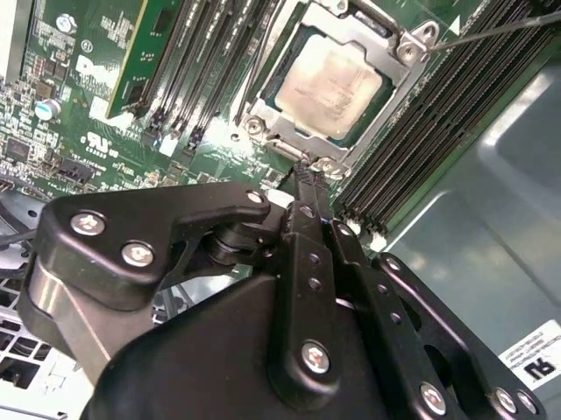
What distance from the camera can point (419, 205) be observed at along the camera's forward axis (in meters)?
0.216

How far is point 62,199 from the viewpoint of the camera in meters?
0.071

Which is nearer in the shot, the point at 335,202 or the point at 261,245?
the point at 261,245

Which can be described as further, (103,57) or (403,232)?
(403,232)

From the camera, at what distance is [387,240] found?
229mm

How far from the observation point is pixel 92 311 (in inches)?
2.55

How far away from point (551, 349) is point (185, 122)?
0.607ft

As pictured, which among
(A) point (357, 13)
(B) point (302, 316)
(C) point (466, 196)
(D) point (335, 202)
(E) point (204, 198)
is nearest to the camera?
(B) point (302, 316)

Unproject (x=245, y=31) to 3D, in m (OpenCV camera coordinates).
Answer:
(-0.015, -0.082, 0.161)

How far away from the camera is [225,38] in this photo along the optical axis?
162 millimetres

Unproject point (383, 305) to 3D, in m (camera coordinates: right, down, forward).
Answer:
(0.026, 0.024, 0.087)

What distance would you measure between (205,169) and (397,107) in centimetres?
11.1

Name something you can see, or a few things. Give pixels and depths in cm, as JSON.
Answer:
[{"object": "lowered cpu cover", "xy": [355, 27], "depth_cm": 15.8}]

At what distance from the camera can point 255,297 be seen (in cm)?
7.9

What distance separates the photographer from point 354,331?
0.084 m

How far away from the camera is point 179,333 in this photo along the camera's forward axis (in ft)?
0.201

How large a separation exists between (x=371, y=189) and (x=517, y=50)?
0.099m

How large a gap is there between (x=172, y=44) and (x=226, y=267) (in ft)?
0.373
